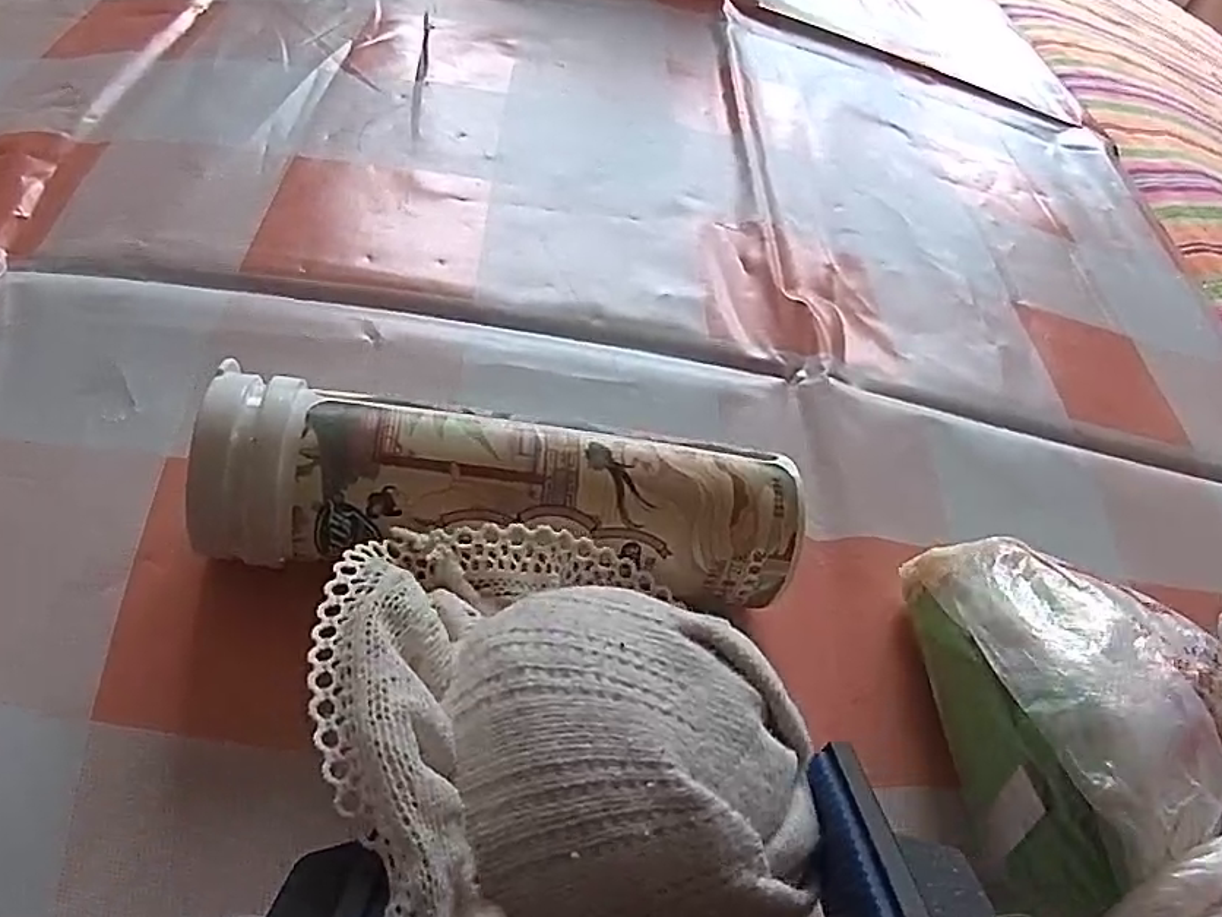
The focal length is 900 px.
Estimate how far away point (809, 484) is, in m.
0.194
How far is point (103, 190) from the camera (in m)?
0.195
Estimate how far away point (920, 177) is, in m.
0.299
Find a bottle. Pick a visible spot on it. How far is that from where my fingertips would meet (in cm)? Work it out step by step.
Where the fingertips would meet: pixel (623, 792), depth ~ 13.1 cm
Bottle: pixel (300, 470), depth ~ 12.9 cm
Ahead = object depth - fingertip depth = 12.9 - 13.1 = -0.2 cm
Right of the fingertips ~ -4.9 cm
Down from the fingertips ~ -4.8 cm
Distance = sqrt(ahead**2 + right**2 + down**2) = sqrt((-0.2)**2 + (-4.9)**2 + (-4.8)**2) = 6.9 cm
